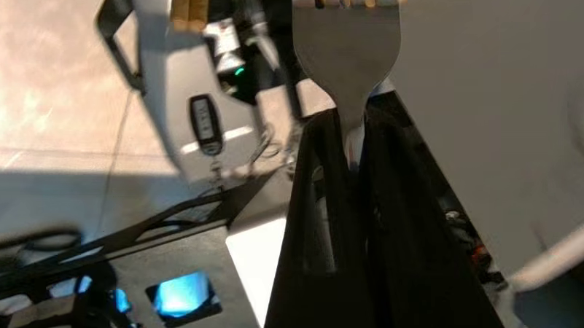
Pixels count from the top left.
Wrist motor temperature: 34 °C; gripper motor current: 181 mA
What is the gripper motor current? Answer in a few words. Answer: 181 mA
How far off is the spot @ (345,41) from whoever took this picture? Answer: Roughly 11.4 cm.
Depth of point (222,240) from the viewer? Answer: Roughly 38.6 cm.
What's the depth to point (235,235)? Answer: Roughly 38.0 cm.
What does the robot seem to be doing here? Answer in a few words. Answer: Possibly handling an object near keys
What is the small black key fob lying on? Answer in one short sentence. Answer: The key fob is on a grey surface.
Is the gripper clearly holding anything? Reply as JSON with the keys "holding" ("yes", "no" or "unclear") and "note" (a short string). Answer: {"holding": "unclear", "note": "a grey fork-shaped piece meets the dark gripper, but it may be part of the gripper"}
